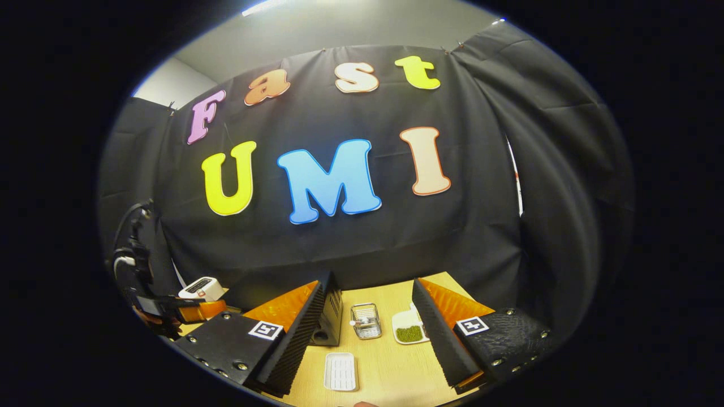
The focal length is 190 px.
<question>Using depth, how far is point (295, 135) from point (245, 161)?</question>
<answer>23.2 centimetres</answer>
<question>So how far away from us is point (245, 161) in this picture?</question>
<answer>58.3 centimetres</answer>
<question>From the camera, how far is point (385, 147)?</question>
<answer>61.5 centimetres</answer>
